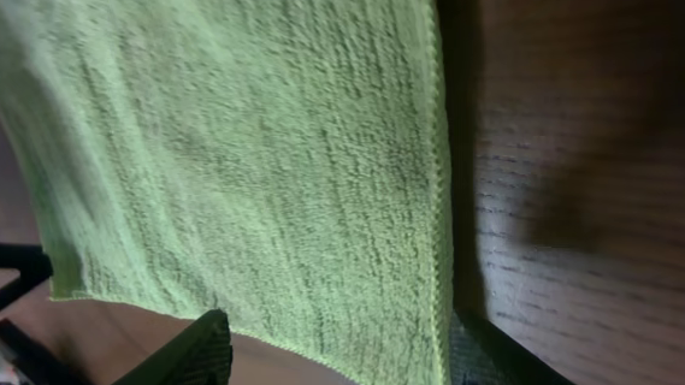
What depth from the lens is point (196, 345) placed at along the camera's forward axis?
0.073 metres

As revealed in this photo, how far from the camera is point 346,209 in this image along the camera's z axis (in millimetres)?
126

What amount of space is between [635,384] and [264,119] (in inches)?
5.10

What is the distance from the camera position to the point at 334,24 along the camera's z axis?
0.106m

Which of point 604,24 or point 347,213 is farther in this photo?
point 347,213

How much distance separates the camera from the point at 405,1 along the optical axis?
95 millimetres

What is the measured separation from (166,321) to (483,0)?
0.239 m

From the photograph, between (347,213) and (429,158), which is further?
(347,213)

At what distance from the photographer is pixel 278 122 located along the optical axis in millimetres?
128

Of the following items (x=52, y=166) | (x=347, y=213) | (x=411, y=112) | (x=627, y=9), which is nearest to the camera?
(x=627, y=9)

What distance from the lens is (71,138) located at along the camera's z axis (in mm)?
208

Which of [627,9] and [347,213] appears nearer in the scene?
[627,9]

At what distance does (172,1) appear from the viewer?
13.5cm

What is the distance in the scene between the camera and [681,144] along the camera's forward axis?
0.079 m

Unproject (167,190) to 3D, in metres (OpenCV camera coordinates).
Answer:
(-0.080, -0.001, 0.177)

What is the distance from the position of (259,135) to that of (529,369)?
105 mm

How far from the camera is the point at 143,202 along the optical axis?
0.628 ft

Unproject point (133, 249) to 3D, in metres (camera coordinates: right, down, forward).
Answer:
(-0.115, 0.031, 0.211)

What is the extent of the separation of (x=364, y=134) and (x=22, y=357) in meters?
0.553

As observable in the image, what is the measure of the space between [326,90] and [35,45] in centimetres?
17.7

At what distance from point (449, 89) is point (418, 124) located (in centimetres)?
1.2

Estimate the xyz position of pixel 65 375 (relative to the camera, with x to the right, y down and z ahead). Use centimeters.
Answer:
(-30.2, 20.0, 41.4)

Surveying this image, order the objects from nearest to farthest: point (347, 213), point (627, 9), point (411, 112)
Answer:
point (627, 9), point (411, 112), point (347, 213)
